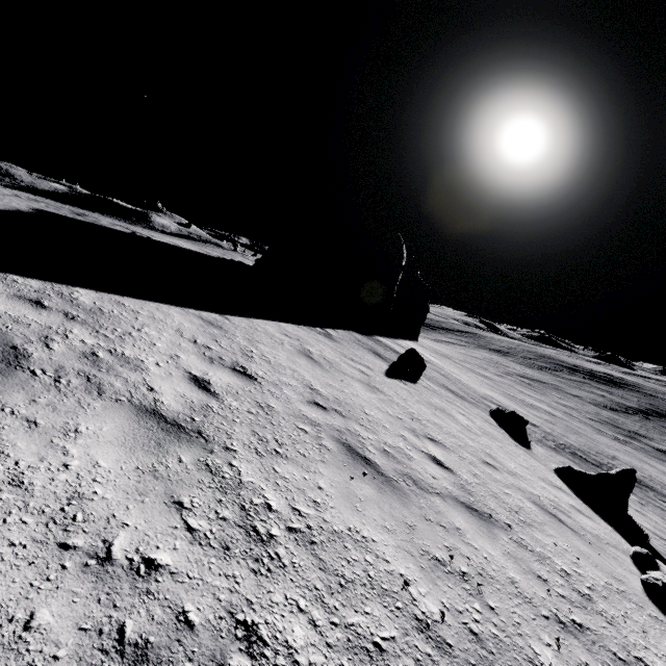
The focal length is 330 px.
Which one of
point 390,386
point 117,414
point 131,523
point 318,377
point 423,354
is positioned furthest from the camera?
point 423,354

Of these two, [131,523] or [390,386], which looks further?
[390,386]

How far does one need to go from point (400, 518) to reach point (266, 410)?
2.15 meters

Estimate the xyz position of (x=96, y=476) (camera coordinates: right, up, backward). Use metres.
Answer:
(-1.68, -1.02, -2.37)

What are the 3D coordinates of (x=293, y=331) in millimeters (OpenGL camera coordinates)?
(-1238, 50, -10562)

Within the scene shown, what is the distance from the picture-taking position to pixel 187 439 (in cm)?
323

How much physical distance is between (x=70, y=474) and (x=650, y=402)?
206 ft

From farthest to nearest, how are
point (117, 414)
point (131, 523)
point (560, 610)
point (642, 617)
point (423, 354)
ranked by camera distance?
point (423, 354) > point (642, 617) > point (560, 610) > point (117, 414) > point (131, 523)

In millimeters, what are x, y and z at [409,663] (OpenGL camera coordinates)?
(502, -2167, -2184)

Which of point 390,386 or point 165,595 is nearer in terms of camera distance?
point 165,595

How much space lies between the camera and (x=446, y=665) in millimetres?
2297

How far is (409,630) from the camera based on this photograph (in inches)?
95.3

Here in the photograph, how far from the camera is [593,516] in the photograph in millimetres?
7496

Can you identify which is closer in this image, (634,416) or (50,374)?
(50,374)

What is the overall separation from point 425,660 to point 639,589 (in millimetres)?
4949

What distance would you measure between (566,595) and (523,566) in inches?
19.1

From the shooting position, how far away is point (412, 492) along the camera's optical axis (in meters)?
4.39

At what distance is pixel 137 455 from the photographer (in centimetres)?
274

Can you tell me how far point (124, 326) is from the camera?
16.2 feet

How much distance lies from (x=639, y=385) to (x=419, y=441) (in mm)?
69321

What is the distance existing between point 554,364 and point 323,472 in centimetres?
6608

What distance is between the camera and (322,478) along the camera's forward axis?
12.2 feet

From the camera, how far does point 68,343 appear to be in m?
3.78
